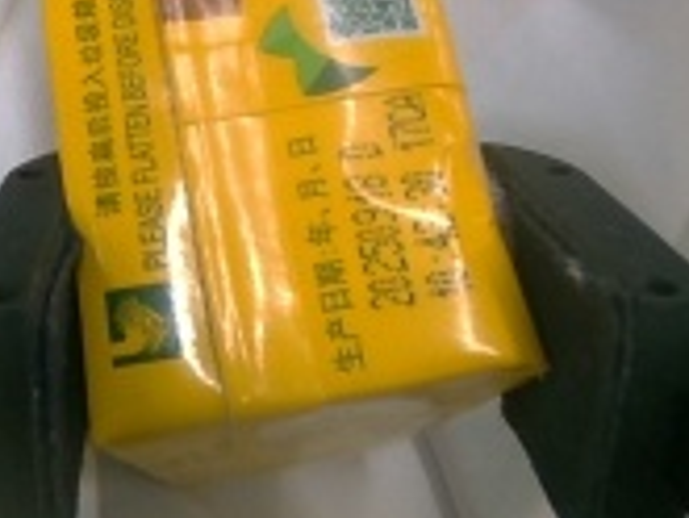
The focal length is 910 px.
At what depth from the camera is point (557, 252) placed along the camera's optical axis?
0.074 meters

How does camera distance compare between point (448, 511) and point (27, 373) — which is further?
point (448, 511)

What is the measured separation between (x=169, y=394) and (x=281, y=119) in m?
0.025

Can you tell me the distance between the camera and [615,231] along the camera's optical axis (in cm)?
7.6

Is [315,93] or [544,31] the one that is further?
[544,31]

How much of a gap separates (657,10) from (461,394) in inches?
5.26

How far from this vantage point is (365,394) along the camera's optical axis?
73 millimetres

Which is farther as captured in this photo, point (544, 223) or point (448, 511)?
point (448, 511)

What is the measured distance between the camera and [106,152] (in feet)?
0.247

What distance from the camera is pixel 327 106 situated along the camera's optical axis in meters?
0.078

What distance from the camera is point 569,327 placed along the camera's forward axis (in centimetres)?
7.3

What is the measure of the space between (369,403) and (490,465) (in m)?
0.115

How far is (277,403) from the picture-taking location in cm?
7.2

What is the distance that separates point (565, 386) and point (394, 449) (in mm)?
119

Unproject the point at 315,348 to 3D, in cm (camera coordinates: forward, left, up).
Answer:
(7.3, 0.3, -0.7)

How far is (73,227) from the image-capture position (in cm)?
7.5

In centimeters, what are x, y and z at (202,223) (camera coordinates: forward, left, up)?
(7.5, 1.2, 0.3)
